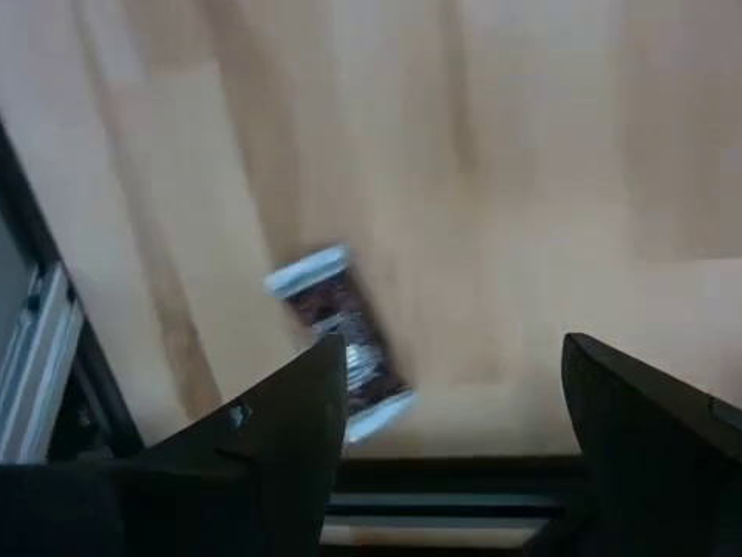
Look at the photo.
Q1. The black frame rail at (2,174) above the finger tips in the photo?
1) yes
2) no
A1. 1)

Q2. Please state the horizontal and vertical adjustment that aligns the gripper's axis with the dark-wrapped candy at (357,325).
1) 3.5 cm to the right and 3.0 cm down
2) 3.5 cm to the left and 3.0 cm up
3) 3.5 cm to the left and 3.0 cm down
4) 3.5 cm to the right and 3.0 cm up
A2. 3)

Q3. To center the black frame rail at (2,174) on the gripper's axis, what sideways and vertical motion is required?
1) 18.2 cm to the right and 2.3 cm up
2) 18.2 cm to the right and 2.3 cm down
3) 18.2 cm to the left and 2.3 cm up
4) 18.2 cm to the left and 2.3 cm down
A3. 3)

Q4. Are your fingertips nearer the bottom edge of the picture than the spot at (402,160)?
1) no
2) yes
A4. 2)

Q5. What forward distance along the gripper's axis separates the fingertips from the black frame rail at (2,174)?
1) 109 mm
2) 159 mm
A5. 1)

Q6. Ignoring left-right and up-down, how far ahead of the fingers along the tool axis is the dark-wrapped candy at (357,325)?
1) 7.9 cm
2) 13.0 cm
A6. 1)

